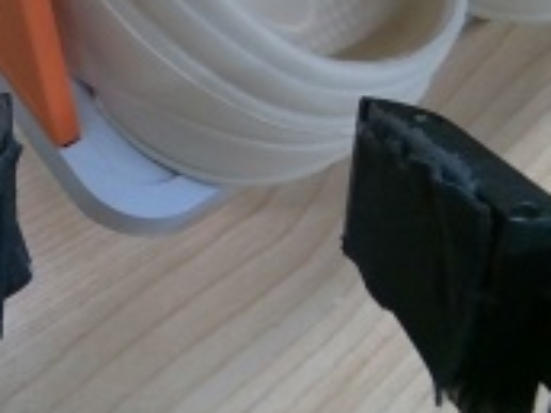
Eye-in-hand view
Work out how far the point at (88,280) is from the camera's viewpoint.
17.1 cm

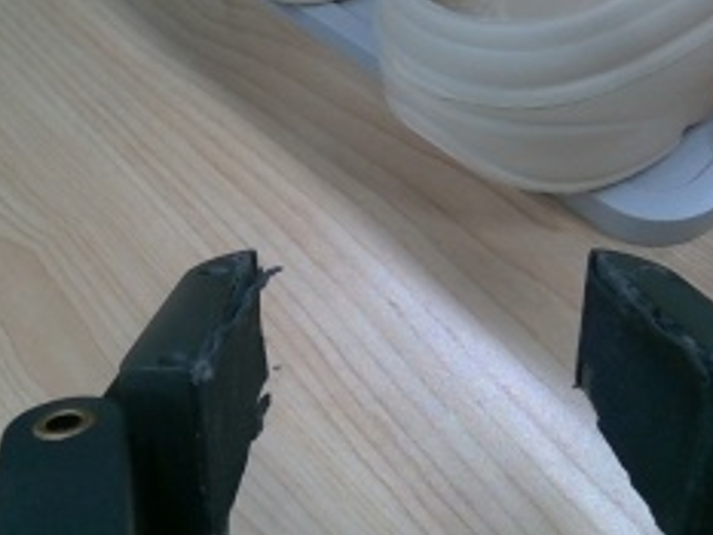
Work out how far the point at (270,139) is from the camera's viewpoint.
22.9 cm

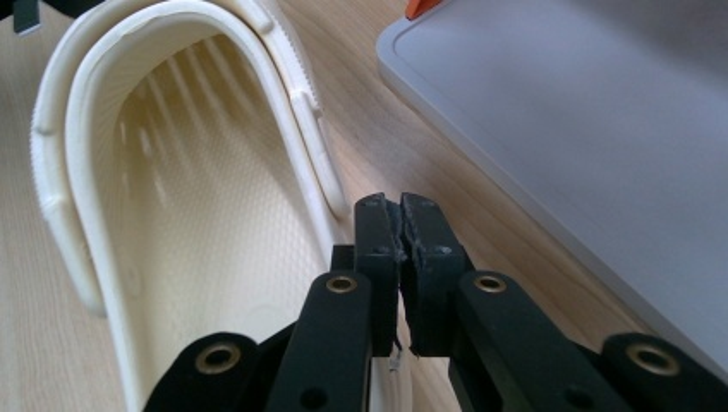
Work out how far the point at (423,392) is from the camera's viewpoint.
14.1 cm

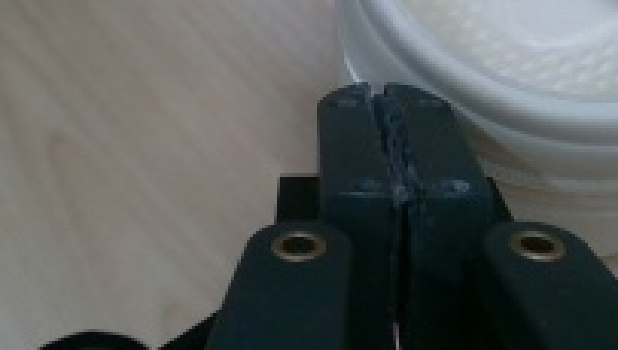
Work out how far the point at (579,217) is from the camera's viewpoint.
11.6 cm

